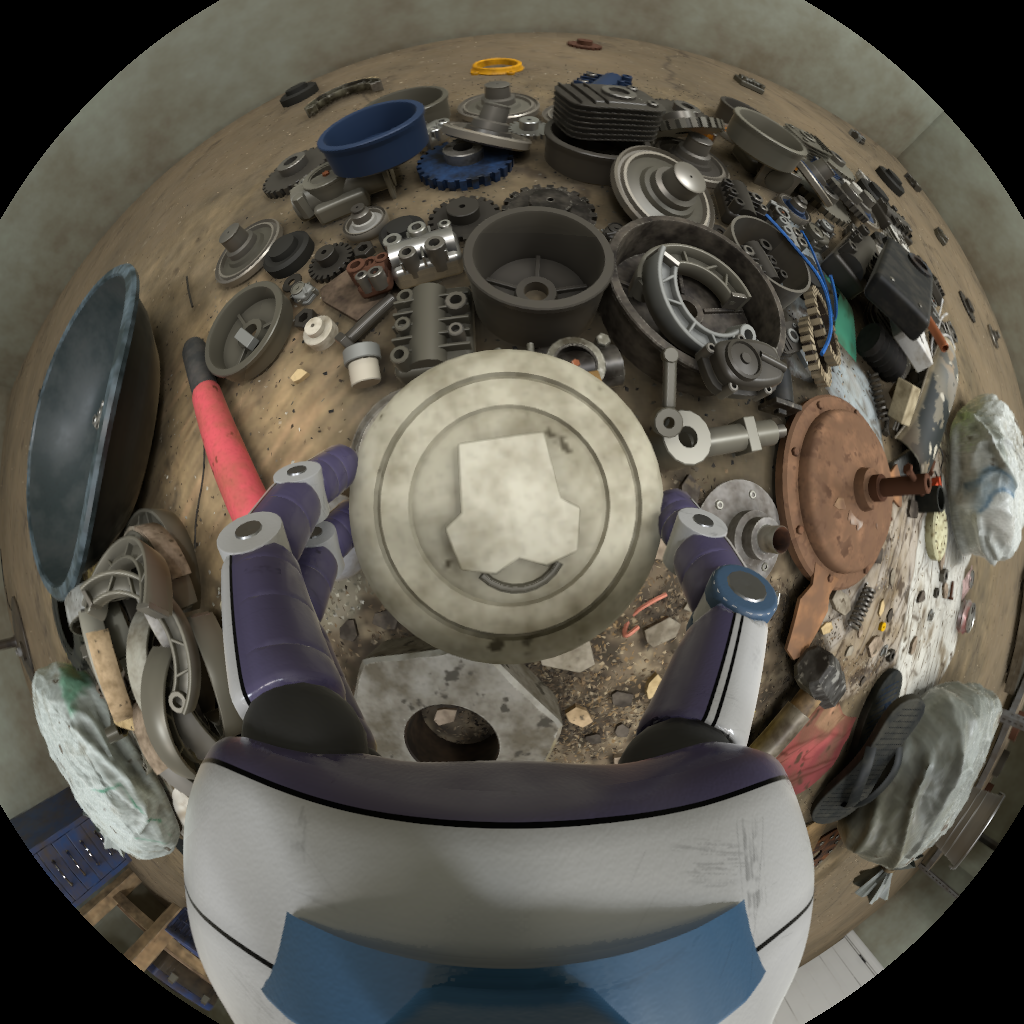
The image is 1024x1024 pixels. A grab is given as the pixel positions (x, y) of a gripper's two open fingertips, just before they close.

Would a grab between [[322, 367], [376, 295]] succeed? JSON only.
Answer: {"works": false, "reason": "misses"}

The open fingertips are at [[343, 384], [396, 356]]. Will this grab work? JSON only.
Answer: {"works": true}

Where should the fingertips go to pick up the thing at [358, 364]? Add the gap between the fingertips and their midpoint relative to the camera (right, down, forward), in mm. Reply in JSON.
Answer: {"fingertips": [[345, 396], [396, 344]], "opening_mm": 58, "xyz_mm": [-111, -112, 249]}

